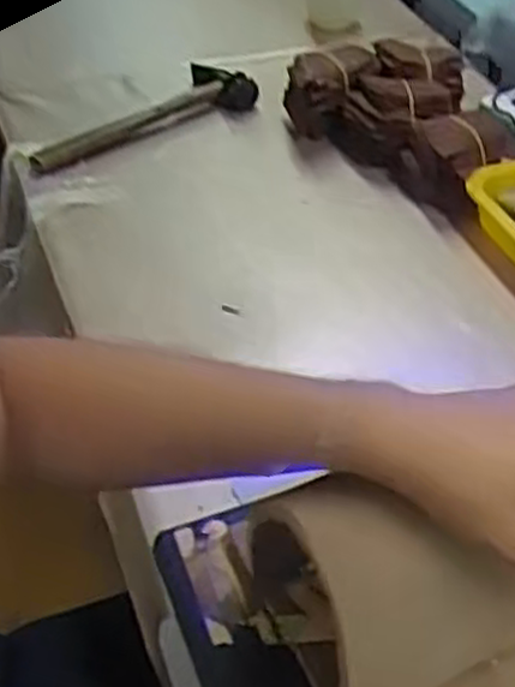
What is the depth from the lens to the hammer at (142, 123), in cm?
93.9
